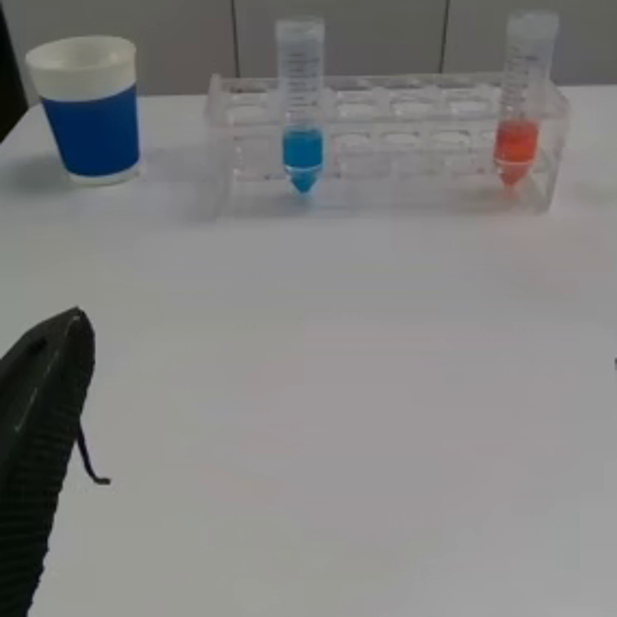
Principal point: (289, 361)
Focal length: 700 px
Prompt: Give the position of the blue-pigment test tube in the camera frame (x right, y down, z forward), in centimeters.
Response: (0.6, -20.8, 43.9)

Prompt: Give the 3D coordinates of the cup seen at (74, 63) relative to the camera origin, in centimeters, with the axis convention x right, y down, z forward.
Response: (-16.1, -22.2, 52.1)

